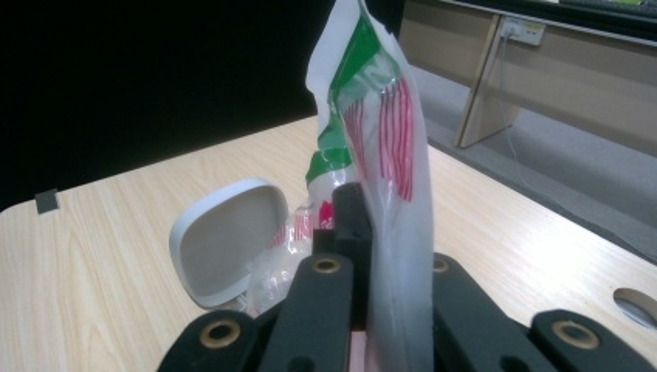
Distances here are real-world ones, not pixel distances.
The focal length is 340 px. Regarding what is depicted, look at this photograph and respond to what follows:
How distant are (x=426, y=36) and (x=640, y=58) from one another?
2.986 feet

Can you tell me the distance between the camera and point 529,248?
41.4 cm

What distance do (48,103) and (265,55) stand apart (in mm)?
421

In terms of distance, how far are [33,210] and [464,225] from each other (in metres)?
0.550

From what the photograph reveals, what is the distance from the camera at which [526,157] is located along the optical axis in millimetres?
1886

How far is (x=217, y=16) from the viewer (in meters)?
0.669

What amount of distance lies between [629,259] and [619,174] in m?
1.834

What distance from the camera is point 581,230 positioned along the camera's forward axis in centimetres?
44.8

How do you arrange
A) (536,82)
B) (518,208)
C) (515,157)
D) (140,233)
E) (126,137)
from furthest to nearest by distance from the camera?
(515,157) → (536,82) → (126,137) → (518,208) → (140,233)

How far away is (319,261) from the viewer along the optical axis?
0.245 ft

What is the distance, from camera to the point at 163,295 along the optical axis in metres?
0.335

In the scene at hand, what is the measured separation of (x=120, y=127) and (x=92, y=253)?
379mm

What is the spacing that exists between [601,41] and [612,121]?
1.047 ft

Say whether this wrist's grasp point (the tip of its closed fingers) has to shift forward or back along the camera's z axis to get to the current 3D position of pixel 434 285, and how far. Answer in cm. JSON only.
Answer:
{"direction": "back", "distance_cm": 4.4}

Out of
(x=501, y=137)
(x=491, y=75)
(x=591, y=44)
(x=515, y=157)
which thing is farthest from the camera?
(x=501, y=137)

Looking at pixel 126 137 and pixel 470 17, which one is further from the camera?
pixel 470 17

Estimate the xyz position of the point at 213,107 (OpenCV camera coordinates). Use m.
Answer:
(-0.259, -0.177, 0.758)

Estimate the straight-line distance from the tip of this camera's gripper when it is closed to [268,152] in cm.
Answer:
45.7

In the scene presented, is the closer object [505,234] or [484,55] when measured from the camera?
[505,234]

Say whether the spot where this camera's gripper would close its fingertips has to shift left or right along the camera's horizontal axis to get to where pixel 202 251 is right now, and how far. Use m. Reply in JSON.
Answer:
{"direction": "left", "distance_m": 0.078}

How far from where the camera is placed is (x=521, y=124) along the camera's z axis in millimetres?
2204

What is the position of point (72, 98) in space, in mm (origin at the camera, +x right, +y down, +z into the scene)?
(-456, -156, 595)

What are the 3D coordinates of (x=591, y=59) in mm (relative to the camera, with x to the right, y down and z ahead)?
(1037, -498, 1318)

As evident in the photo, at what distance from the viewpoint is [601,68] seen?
1302mm

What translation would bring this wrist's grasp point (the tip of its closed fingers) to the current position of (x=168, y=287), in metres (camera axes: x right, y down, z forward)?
(-0.172, 0.097, 0.231)

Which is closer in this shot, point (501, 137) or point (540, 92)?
point (540, 92)

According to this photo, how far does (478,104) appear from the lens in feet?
5.709
